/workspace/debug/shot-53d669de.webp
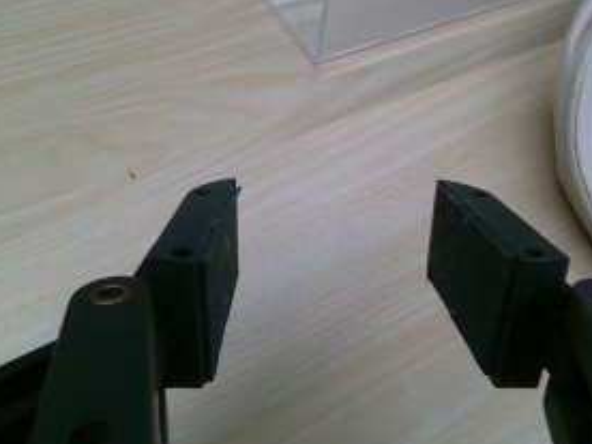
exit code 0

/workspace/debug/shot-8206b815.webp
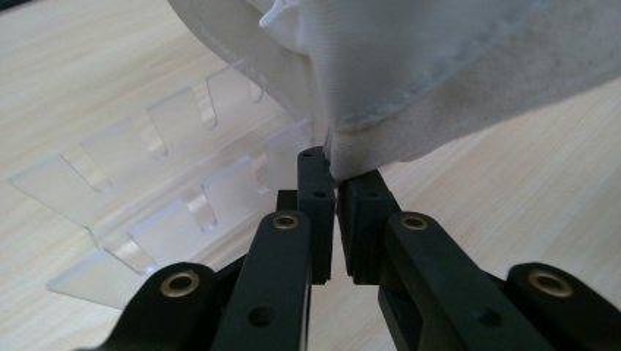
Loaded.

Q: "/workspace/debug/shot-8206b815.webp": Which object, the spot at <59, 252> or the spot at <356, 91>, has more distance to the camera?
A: The spot at <59, 252>.
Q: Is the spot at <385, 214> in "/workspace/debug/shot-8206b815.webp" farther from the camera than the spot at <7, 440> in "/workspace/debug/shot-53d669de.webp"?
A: Yes.
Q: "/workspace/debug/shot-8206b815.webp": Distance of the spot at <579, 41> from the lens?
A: 0.074 meters.
